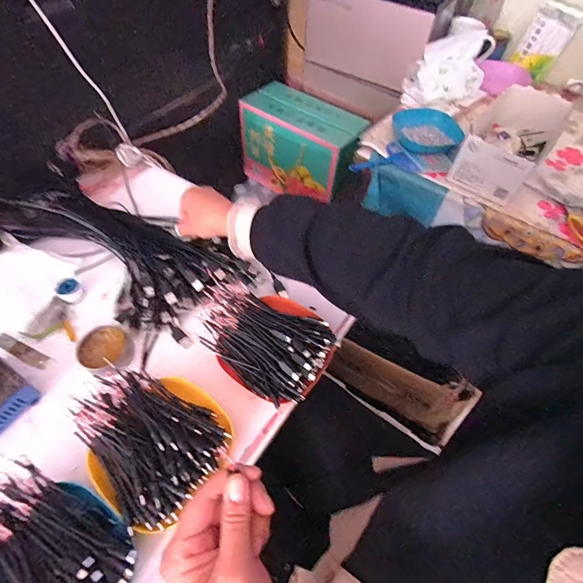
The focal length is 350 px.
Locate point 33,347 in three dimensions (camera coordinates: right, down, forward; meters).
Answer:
(-0.350, 0.076, 0.474)

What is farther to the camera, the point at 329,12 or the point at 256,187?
the point at 256,187

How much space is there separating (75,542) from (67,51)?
663 millimetres

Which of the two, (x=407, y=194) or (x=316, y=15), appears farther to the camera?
(x=316, y=15)

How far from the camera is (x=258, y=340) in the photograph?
441 millimetres

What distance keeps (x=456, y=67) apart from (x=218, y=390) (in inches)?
31.83

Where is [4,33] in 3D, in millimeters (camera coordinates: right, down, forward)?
(-435, -391, 530)

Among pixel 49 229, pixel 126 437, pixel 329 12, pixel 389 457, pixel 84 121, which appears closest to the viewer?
pixel 126 437

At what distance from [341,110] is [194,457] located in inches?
35.79

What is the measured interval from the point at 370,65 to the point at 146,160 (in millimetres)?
564

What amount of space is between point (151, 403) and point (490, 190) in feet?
2.14

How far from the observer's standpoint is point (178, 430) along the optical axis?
0.38 meters

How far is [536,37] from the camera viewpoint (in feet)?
2.68

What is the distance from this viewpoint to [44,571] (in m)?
0.30

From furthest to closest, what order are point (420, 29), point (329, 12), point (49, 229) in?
point (329, 12) > point (420, 29) > point (49, 229)

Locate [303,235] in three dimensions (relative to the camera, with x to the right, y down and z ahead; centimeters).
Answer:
(1.3, -5.8, 36.3)

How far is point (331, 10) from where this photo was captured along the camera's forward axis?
0.80 metres

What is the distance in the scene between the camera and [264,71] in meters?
0.94

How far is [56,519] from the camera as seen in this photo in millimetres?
333

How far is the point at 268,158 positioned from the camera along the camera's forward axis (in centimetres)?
100.8

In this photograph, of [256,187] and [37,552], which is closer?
[37,552]

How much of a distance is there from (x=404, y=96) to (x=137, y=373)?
2.645ft

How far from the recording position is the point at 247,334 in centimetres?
44.5
